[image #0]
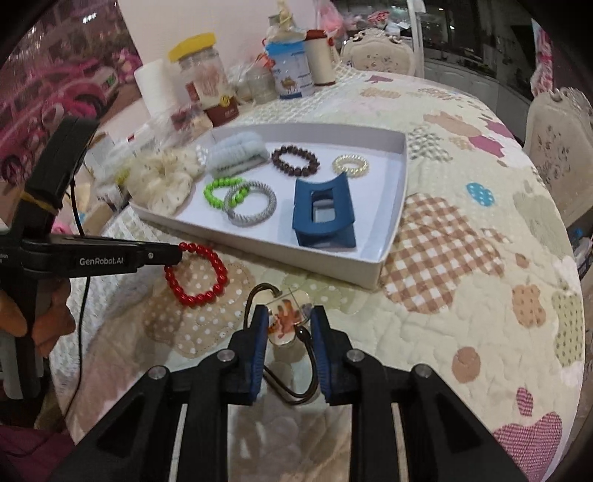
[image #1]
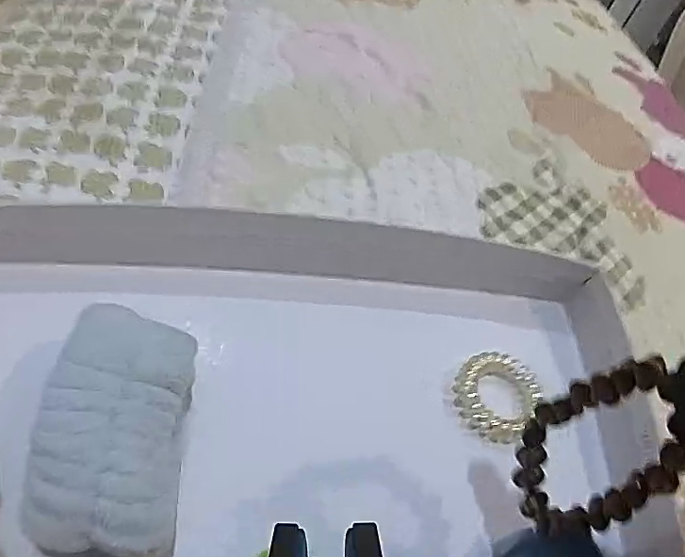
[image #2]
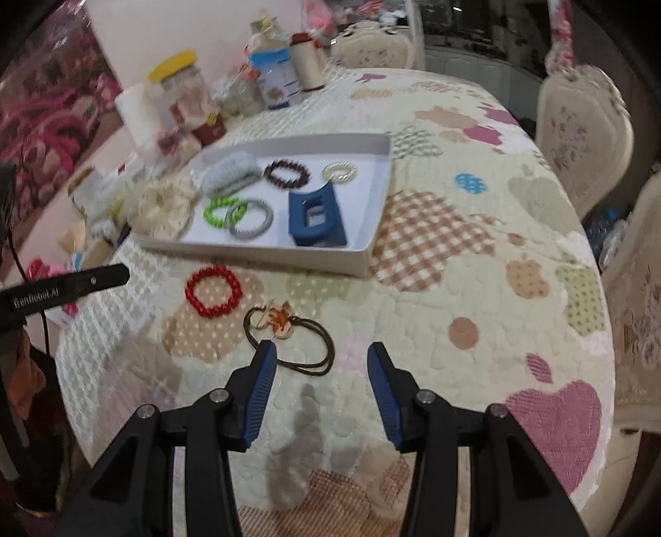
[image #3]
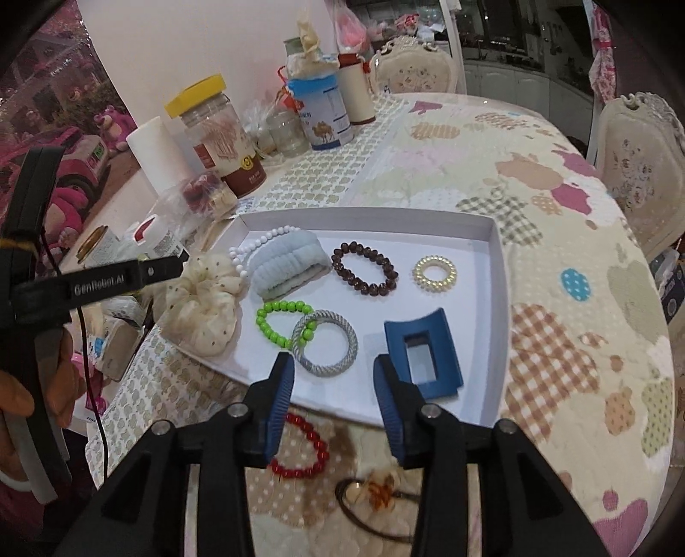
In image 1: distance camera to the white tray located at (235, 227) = 23.6 centimetres.
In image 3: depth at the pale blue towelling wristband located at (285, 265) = 26.1 centimetres.
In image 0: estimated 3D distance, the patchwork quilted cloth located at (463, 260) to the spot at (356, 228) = 10.2 centimetres.
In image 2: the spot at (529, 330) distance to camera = 15.0 centimetres.
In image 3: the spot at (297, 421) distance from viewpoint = 19.2 centimetres.
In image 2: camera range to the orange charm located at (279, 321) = 19.9 centimetres.
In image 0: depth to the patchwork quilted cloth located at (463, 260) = 14.9 centimetres.
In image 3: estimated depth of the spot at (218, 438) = 6.3 centimetres.
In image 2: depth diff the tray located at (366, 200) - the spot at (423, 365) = 10.0 centimetres.
